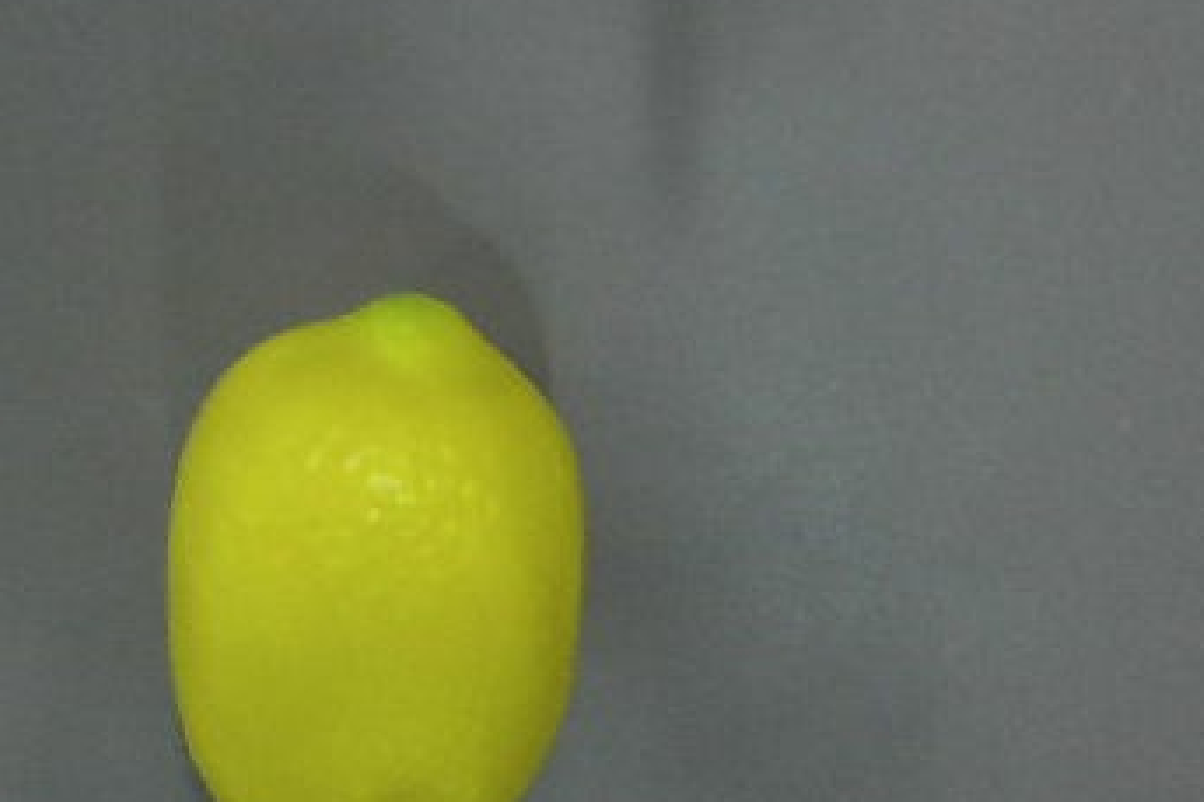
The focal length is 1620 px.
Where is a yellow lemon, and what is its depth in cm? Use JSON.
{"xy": [376, 509], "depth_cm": 22.5}
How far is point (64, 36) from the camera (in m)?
0.26
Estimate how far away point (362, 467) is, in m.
0.23
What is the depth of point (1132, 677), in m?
0.27
